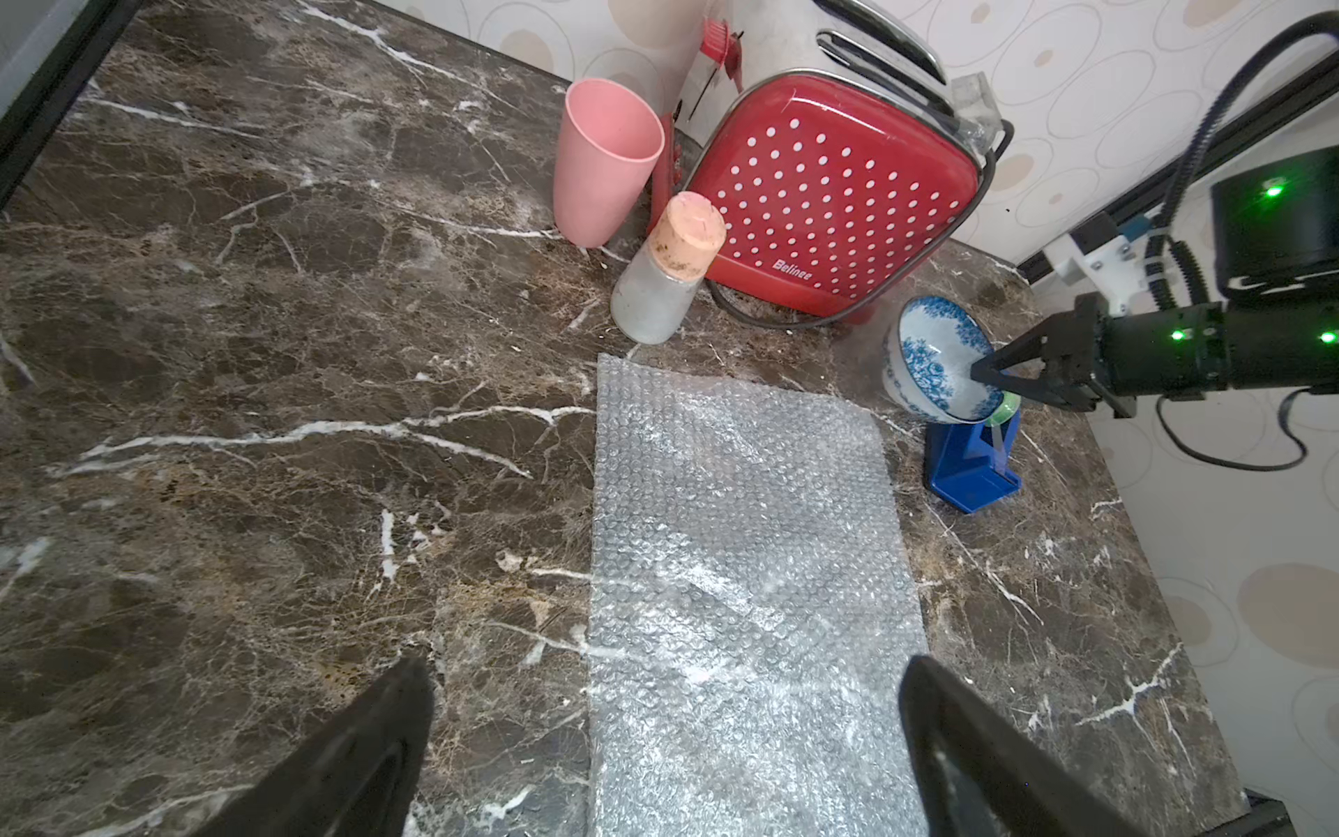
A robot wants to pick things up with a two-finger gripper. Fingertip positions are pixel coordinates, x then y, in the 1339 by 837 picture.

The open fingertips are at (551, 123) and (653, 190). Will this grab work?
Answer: Yes

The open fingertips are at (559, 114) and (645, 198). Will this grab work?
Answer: Yes

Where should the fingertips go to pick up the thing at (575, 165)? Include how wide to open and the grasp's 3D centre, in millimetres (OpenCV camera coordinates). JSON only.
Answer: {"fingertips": [[550, 124], [657, 180]], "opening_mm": 90, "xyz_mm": [-46, -196, 370]}

